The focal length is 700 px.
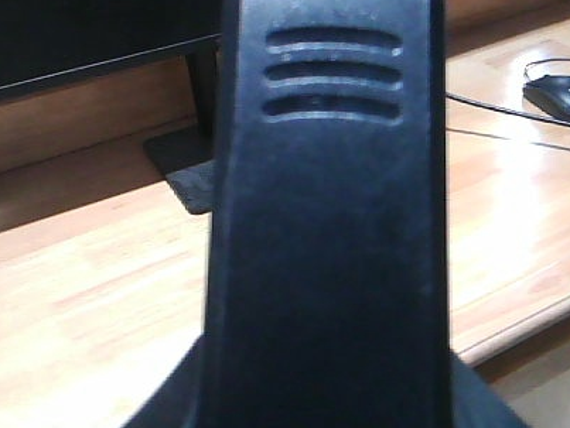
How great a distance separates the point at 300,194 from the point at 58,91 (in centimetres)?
78.8

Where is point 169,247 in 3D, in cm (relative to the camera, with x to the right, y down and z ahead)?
(-11.2, 3.3, 68.0)

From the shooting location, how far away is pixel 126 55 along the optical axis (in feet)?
2.152

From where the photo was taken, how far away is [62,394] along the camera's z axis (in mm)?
541

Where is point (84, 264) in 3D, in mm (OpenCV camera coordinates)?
(-190, 48, 671)

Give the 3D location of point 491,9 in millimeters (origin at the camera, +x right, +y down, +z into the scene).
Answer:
(322, -321, 1073)

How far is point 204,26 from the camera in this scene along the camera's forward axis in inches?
26.64

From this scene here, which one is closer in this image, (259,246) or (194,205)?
(259,246)

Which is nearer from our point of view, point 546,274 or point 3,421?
point 3,421

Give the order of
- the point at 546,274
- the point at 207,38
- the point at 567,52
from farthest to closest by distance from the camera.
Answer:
the point at 567,52, the point at 207,38, the point at 546,274

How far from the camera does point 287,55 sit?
0.321 feet

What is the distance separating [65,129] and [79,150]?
3.1cm

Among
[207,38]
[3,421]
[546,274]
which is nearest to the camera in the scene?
[3,421]

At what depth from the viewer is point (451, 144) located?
2.617 feet

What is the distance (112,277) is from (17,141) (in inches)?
10.63

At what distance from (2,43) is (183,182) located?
233 mm

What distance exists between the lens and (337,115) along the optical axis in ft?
0.306

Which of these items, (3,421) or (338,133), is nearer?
(338,133)

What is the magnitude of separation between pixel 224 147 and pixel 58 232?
0.663 meters

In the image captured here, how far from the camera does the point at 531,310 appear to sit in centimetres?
56.6

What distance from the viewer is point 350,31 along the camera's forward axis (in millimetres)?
97

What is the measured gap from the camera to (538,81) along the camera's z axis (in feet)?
2.793
